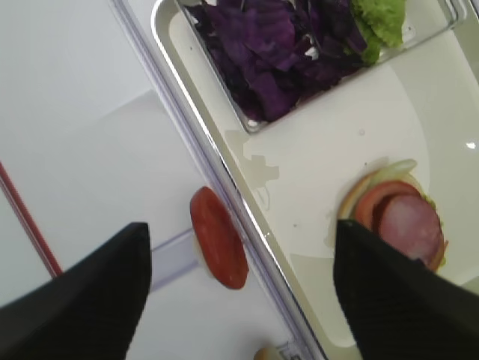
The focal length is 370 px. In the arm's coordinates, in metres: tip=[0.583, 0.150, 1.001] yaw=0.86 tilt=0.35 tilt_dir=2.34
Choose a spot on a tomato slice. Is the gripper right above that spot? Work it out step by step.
Tomato slice: at (217, 234)
Going straight down, the gripper lands at: (231, 187)
Gap right in the picture: about -0.012 m
Gap up in the picture: about -0.032 m
Picture right, in the arm's axes = (cos(yaw), sin(yaw)) = (cos(0.86), sin(0.86)) = (0.652, 0.758)
Picture up, in the arm's axes = (-sin(yaw), cos(yaw)) = (-0.758, 0.652)
Move = gap right * picture right + gap up * picture up = -0.012 * (0.652, 0.758) + (-0.032) * (-0.758, 0.652) = (0.016, -0.030) m
New position = tip + move = (0.583, 0.150) + (0.016, -0.030) = (0.599, 0.120) m
Distance to move = sqrt(0.016^2 + (-0.030)^2) = 0.034 m
Lined up (within 0.02 m)? 0.034 >= 0.02, so no
